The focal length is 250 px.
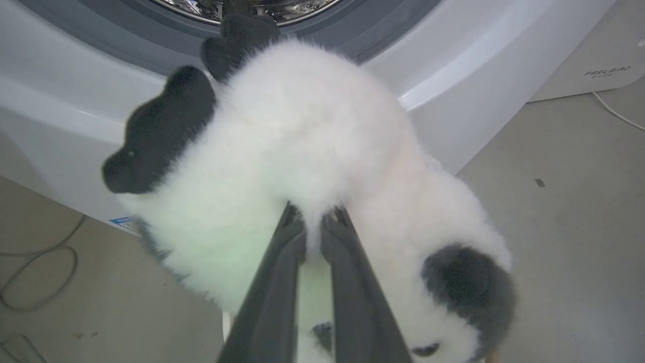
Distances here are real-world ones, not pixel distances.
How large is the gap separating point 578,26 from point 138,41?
388mm

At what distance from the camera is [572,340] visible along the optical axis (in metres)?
0.38

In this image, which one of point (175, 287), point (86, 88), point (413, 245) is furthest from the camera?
point (175, 287)

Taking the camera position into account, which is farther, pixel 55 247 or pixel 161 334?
pixel 55 247

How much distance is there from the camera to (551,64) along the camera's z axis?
25.8 centimetres

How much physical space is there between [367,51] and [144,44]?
0.18m

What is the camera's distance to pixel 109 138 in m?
0.23

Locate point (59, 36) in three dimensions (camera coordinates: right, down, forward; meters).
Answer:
(-0.184, -0.099, 0.163)

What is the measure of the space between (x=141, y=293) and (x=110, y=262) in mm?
98

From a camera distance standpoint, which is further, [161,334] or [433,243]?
[161,334]

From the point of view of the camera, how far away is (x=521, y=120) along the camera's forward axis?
619mm

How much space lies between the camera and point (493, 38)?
226mm

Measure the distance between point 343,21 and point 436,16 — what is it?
8.1 cm

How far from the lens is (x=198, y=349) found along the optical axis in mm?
395

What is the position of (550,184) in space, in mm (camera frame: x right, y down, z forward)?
(510, 19, 527)

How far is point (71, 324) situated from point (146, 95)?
479mm

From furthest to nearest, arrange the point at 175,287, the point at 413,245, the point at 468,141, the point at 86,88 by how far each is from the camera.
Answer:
the point at 175,287
the point at 468,141
the point at 86,88
the point at 413,245

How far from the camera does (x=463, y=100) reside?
0.925 feet

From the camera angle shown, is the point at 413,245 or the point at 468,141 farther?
the point at 468,141

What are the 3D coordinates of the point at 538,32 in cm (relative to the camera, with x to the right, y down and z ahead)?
(20.3, -13.3, 21.7)

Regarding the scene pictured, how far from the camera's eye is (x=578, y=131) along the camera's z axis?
59.5 cm

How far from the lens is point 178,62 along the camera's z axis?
7.93 inches

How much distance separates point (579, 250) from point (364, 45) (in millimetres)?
583
